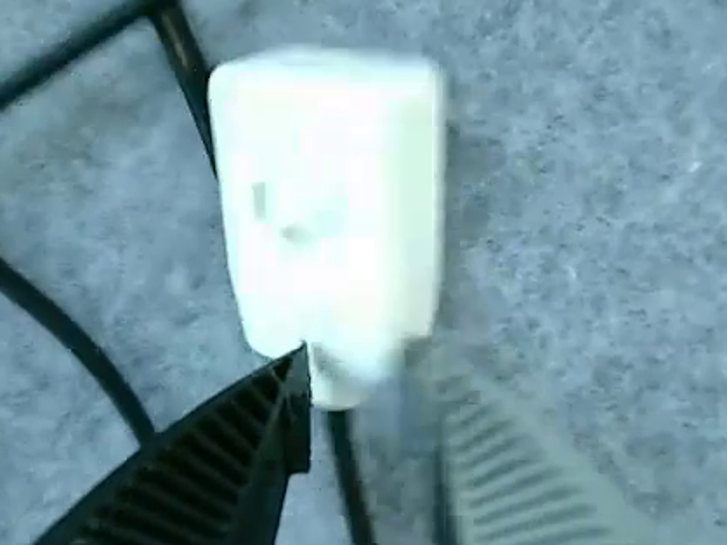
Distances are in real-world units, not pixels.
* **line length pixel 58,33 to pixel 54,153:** 2.0 cm
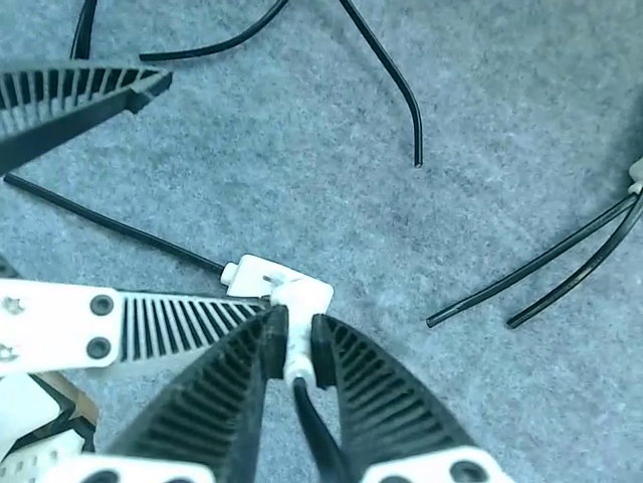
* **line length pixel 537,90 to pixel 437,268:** 11.5 cm
